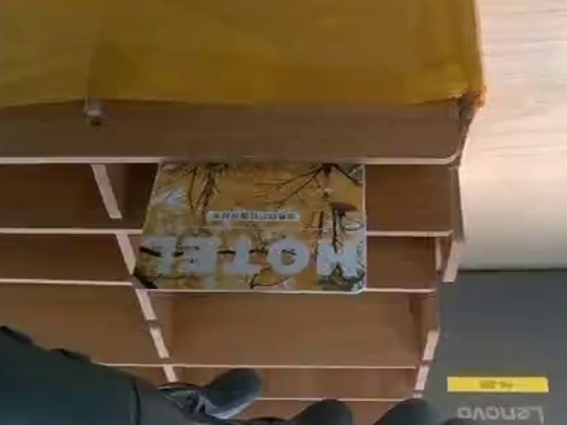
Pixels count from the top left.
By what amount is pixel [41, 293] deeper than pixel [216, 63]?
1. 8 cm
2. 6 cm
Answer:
1
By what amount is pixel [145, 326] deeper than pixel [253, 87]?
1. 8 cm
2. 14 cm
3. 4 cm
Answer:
1
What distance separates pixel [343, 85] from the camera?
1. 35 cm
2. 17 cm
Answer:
2
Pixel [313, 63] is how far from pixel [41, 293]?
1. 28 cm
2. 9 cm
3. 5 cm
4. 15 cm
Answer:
4
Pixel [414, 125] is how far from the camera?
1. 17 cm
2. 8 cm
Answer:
1
